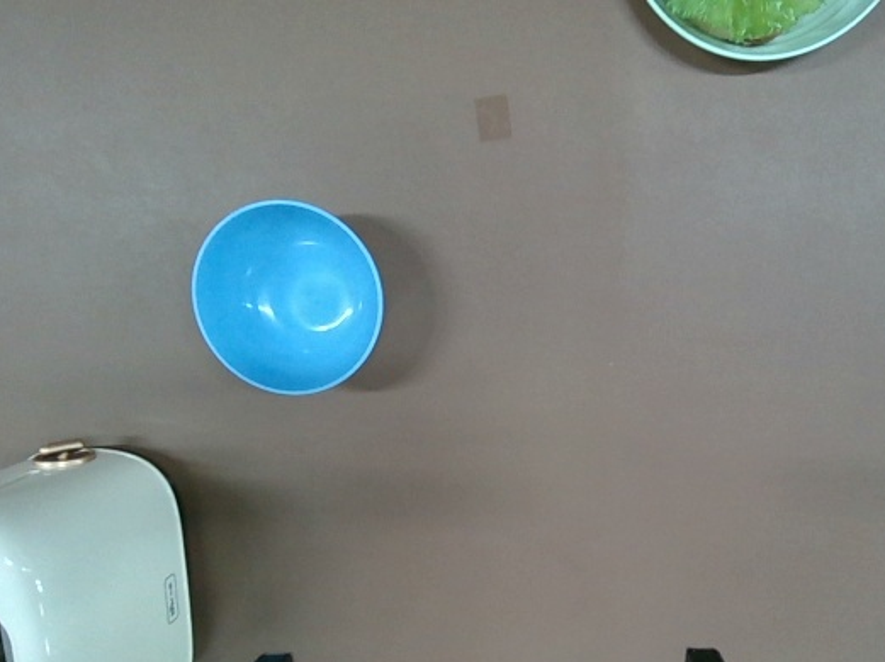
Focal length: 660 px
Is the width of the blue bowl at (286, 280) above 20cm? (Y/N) N
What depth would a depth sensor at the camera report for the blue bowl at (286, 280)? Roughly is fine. I'd say 50cm.
